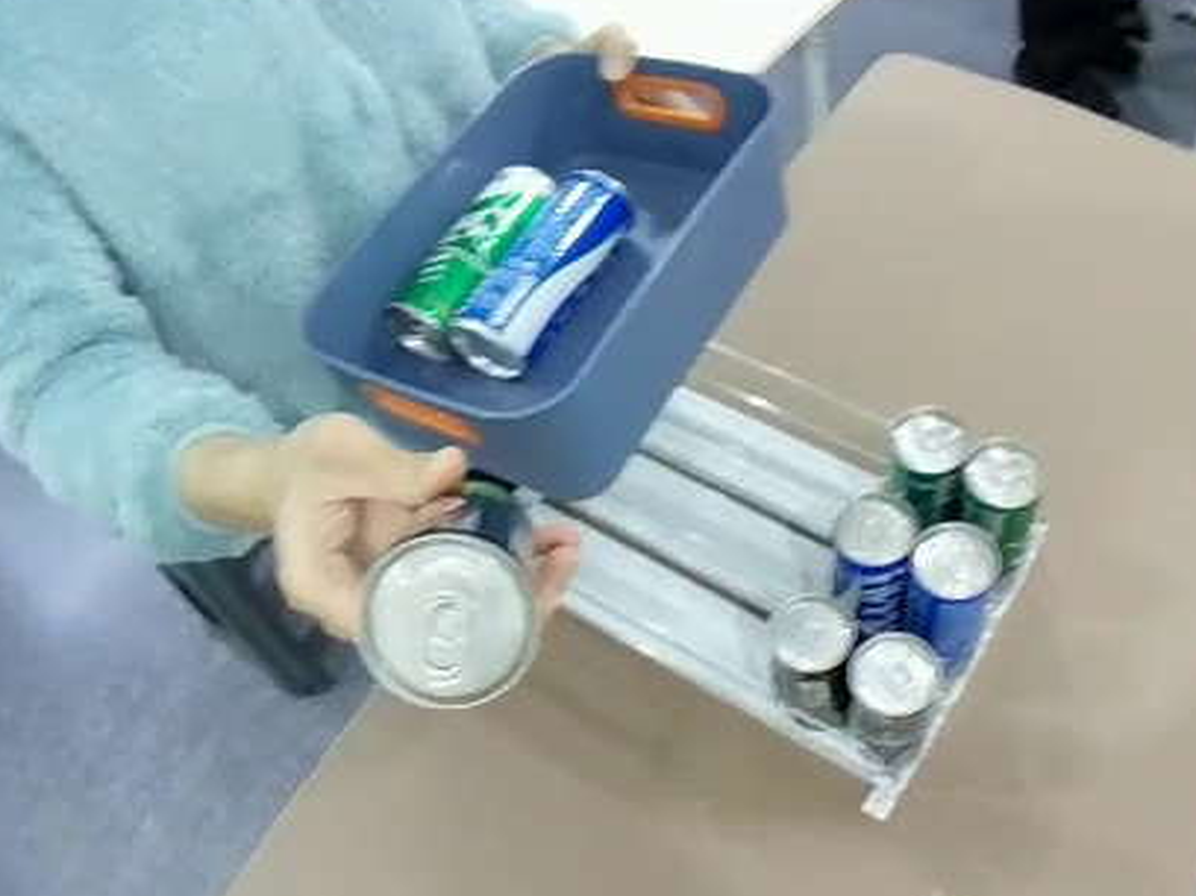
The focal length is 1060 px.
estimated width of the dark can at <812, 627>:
1.7 inches.
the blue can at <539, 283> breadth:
1.9 inches.
